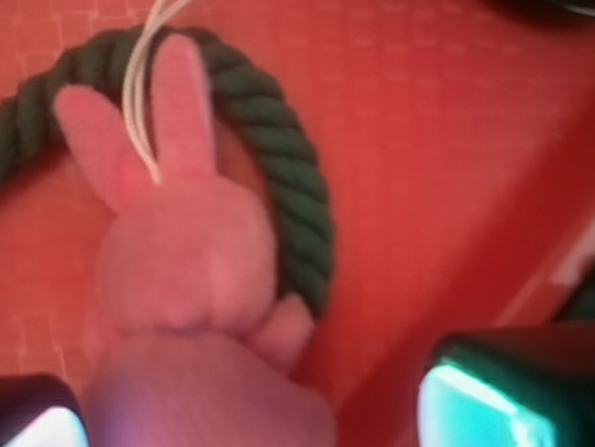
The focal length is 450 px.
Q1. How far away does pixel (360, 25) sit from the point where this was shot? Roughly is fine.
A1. 11 cm

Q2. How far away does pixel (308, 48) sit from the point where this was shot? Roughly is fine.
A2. 11 cm

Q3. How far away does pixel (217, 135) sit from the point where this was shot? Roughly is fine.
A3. 10 cm

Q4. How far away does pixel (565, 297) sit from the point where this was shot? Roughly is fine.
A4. 11 cm

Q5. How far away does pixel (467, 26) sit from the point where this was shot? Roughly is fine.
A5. 11 cm

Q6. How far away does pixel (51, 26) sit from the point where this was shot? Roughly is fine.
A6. 9 cm

